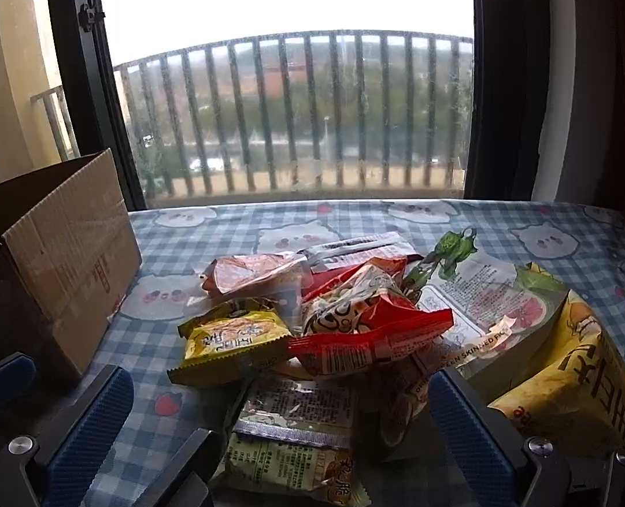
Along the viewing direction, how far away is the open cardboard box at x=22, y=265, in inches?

7.4

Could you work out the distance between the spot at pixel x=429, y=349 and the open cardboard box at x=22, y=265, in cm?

28.0

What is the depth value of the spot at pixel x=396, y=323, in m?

0.203

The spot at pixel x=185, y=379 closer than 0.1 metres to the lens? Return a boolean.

false

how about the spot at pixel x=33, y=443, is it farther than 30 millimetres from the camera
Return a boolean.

true

